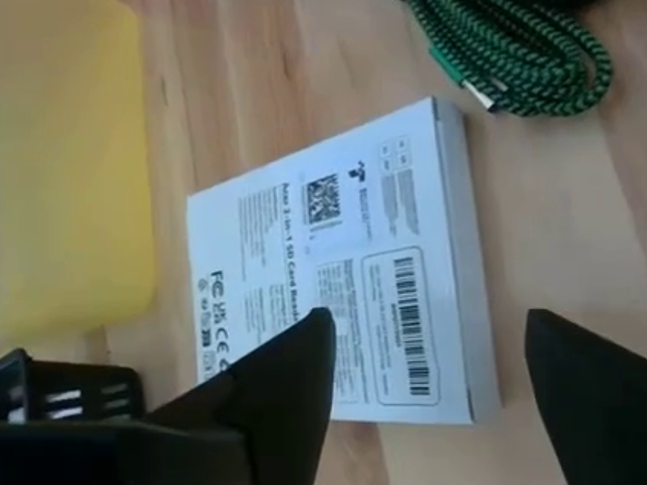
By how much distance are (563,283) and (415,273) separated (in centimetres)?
3.7

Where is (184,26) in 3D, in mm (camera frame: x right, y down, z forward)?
(-66, -104, 248)

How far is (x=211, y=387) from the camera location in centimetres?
7.2

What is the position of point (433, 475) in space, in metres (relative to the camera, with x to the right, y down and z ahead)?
(0.032, 0.067, 0.138)

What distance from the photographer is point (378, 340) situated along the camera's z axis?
134 millimetres

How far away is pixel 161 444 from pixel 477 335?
9.9cm

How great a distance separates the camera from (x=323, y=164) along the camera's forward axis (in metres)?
0.15

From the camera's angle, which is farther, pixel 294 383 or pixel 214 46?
pixel 214 46

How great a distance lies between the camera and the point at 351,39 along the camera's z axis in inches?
6.77

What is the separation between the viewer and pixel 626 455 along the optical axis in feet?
0.21

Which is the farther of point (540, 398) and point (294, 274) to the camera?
point (294, 274)

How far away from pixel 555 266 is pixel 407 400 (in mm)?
51

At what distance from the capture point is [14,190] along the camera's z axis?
20.8 centimetres

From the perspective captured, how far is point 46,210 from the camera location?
212 millimetres

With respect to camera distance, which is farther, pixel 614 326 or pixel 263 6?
pixel 263 6

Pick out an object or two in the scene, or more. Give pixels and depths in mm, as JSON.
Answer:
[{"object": "pack", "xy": [340, 265], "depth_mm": 145}]

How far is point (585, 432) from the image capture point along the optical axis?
0.245 ft

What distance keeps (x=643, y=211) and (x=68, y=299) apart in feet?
0.69
